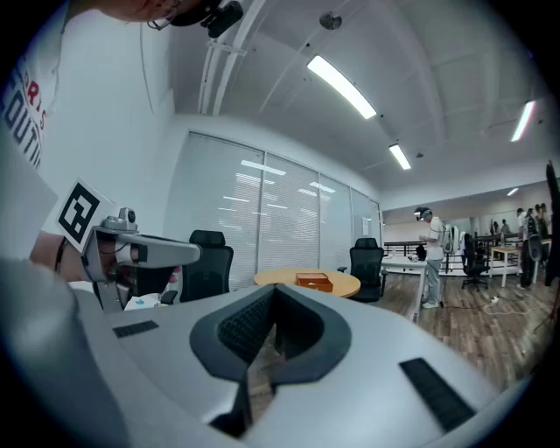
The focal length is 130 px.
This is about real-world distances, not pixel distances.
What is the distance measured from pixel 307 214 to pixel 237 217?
112.8cm

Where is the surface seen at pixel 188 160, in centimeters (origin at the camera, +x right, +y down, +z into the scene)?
(-108.6, -71.8, 131.6)

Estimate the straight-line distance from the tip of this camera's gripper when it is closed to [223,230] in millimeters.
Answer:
1511

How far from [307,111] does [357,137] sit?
4.724 ft

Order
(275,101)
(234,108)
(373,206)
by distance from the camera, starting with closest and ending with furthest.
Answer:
(234,108) → (275,101) → (373,206)

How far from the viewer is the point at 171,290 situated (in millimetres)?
800

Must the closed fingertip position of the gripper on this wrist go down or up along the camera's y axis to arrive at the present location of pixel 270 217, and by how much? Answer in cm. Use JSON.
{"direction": "up", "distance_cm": 9.7}

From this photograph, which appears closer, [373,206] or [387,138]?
[387,138]

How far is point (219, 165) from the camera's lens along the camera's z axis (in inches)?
59.39

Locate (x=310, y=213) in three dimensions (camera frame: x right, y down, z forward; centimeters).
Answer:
(51.1, -12.8, 217.5)

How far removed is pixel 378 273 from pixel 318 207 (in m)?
1.43

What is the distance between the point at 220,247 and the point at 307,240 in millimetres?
1330

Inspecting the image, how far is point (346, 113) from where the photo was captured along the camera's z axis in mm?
2071

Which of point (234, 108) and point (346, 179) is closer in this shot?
point (234, 108)

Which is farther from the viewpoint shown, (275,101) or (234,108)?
(275,101)

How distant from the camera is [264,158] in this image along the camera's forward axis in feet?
6.04

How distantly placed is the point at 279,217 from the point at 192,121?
5.982 feet

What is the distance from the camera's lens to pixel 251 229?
164.9cm

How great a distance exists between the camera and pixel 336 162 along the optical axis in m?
2.81

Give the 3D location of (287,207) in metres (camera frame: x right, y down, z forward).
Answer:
(0.116, -0.192, 1.951)

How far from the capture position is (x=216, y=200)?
1461 millimetres

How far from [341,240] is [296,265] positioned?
4.065ft

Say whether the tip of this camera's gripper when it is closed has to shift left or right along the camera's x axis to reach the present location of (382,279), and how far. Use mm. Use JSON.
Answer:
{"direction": "right", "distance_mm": 1342}

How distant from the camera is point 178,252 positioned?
0.447 ft

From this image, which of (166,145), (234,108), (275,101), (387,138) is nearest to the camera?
(166,145)

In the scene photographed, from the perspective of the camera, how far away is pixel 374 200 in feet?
12.32

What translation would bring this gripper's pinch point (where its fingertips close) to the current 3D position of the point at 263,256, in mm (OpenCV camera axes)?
(-200, 419, 1575)
